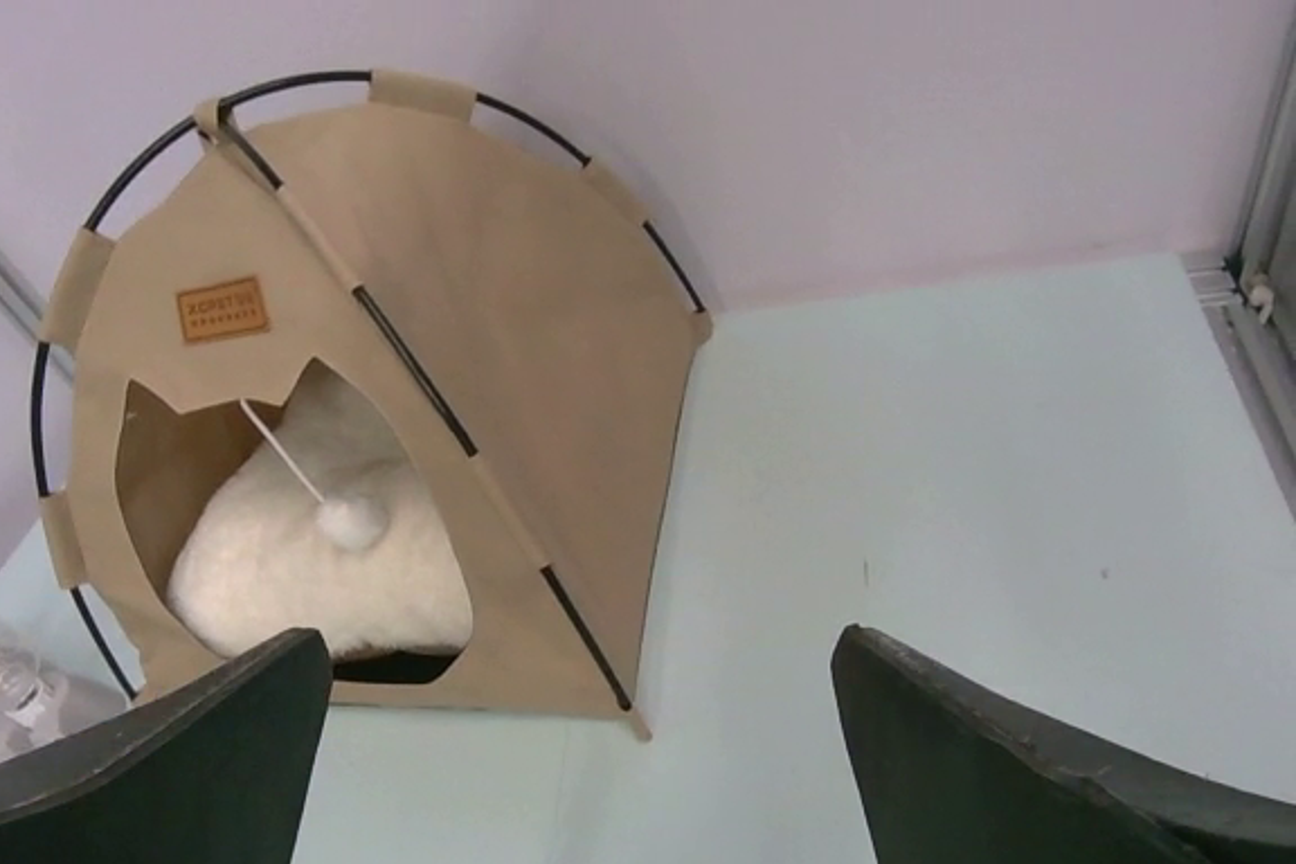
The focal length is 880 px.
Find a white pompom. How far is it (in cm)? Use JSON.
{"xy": [354, 523], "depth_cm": 57.8}
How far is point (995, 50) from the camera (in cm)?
62.8
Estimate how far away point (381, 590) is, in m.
0.576
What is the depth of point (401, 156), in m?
0.522
